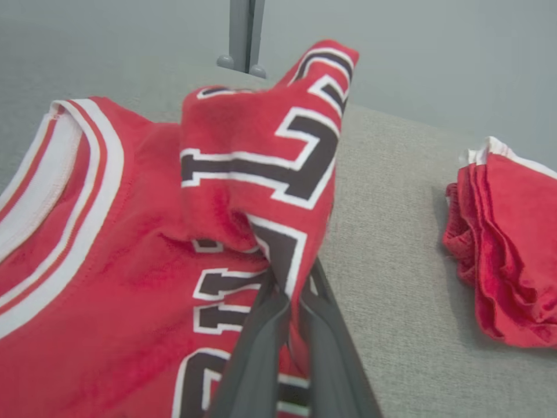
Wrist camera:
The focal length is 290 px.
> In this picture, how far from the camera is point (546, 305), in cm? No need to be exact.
Roughly 17 cm
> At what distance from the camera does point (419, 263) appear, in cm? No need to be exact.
Roughly 21 cm
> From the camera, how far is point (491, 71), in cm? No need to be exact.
Roughly 56 cm
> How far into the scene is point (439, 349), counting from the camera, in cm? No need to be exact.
Roughly 17 cm
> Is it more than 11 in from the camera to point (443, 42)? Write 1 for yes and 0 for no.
1
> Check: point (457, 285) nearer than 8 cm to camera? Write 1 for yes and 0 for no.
0
